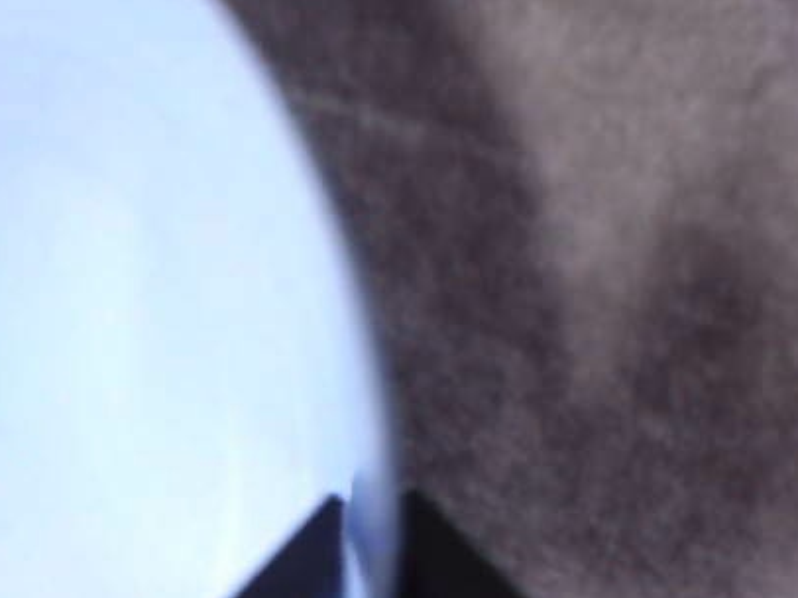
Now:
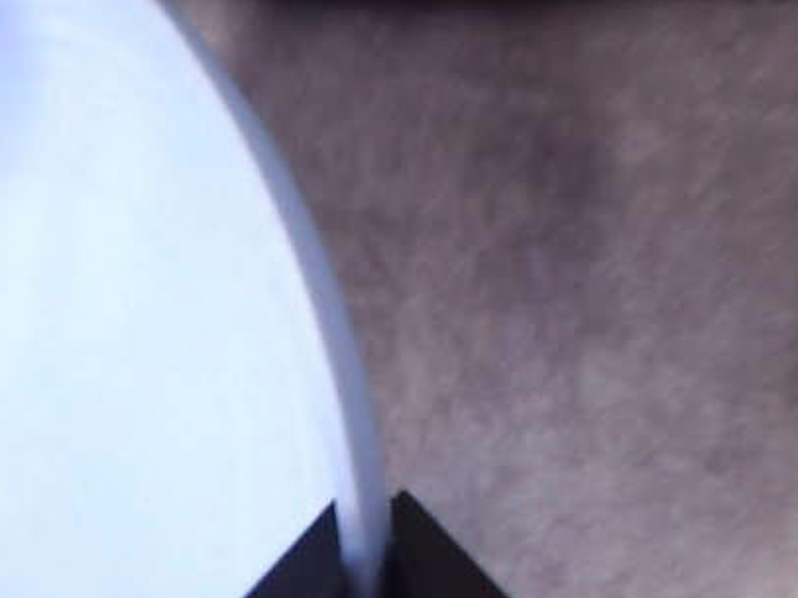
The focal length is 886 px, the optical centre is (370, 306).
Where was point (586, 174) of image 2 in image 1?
[480, 278]
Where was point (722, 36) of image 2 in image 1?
[739, 70]
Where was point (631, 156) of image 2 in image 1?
[558, 263]
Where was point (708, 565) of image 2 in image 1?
out of view
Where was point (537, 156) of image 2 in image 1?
[402, 231]
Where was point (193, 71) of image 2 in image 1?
moved
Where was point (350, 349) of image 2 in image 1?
moved
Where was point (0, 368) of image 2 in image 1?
out of view
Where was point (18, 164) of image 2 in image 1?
out of view
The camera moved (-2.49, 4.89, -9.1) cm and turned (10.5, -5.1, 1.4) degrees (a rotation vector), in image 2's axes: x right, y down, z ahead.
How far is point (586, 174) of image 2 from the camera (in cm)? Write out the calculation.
Match in image 1: (480, 278)
Lens distortion: small
Corrected for the turn = (480, 278) rotated by (-10.5, 5.1, -1.4) degrees = (564, 439)
Shift in y = 439 - 174 = 265 px
Pixels from centre = 439 - 306 = 133 px
Depth = (focal length * move down - pixels from centre * move ahead) / shift = (886 * 4.89 - 133 * (-9.1)) / 265 = (4332.54 - (-1210.3)) / 265 = 5542.84 / 265 = 20.9 cm
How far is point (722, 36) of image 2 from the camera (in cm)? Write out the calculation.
Match in image 1: (739, 70)
Lens distortion: small
Corrected for the turn = (739, 70) rotated by (-10.5, 5.1, -1.4) degrees = (817, 222)
Shift in y = 222 - 36 = 186 px
Pixels from centre = 222 - 306 = -84 px
Depth = (focal length * move down - pixels from centre * move ahead) / shift = (886 * 4.89 - (-84) * (-9.1)) / 186 = (4332.54 - 764.4) / 186 = 3568.14 / 186 = 19.2 cm
